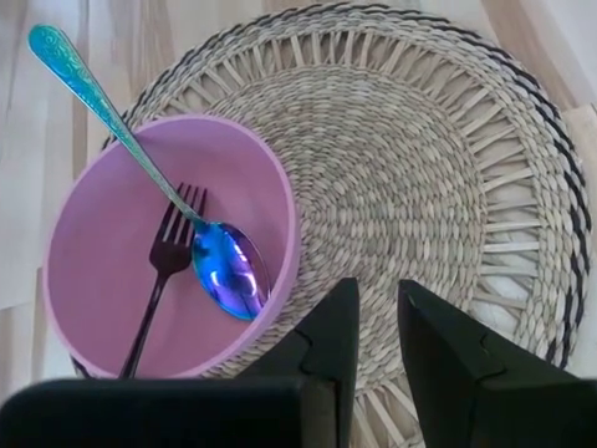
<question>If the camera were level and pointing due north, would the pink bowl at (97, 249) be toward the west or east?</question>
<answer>west</answer>
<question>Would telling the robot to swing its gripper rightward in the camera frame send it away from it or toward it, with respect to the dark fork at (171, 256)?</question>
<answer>away from it</answer>
